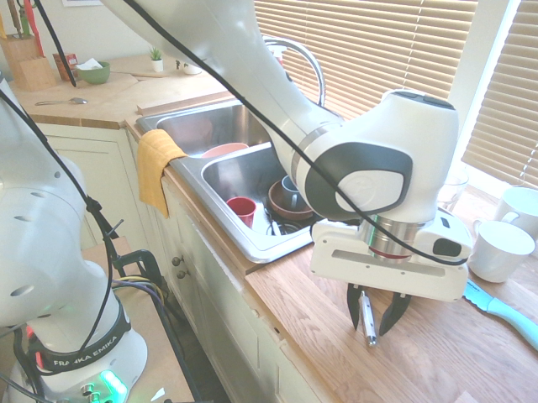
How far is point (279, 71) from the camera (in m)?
0.373
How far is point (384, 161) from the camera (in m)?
0.310
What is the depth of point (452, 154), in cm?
34.3
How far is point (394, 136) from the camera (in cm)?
32.1
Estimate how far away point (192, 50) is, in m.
0.263
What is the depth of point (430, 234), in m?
0.373
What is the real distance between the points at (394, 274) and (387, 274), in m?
0.008
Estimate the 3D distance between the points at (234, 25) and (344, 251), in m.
0.300
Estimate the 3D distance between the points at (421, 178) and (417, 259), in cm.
11.7
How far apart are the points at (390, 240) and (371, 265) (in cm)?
6.6
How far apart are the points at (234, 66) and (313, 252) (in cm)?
25.5
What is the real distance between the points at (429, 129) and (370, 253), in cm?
17.6
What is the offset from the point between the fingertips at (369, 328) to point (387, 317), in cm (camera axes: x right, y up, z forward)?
2.0, 2.5, -2.4
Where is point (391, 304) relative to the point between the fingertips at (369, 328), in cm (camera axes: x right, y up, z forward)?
2.0, 4.8, -3.5
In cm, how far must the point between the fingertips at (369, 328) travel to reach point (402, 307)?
7.4
